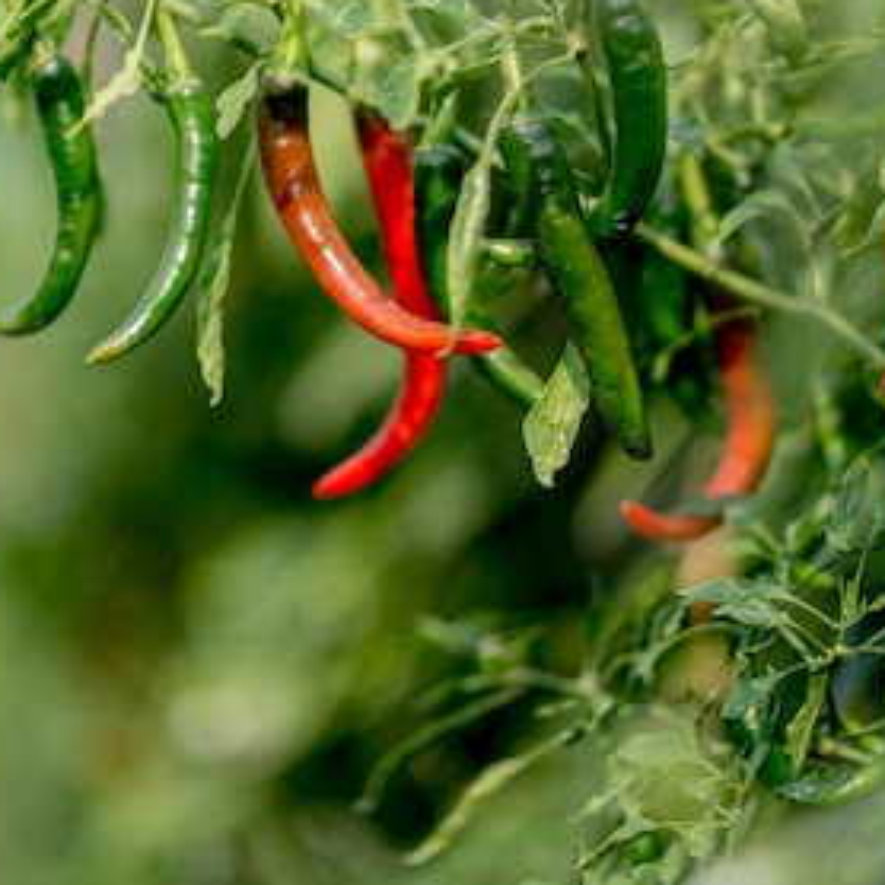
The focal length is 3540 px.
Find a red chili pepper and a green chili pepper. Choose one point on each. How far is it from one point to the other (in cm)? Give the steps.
Red chili pepper: at (409, 297), depth ≈ 88.1 cm
Green chili pepper: at (577, 275), depth ≈ 81.9 cm
Gap in the image plane ≈ 3.7 cm
Depth gap = 88.1 - 81.9 = 6.2 cm
Straight-line distance = √(gap in the image plane² + depth gap²) = √(3.7² + 6.2²) = 7.2 cm
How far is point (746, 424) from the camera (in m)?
0.950
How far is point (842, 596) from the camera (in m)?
0.870
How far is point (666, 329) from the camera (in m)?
0.941
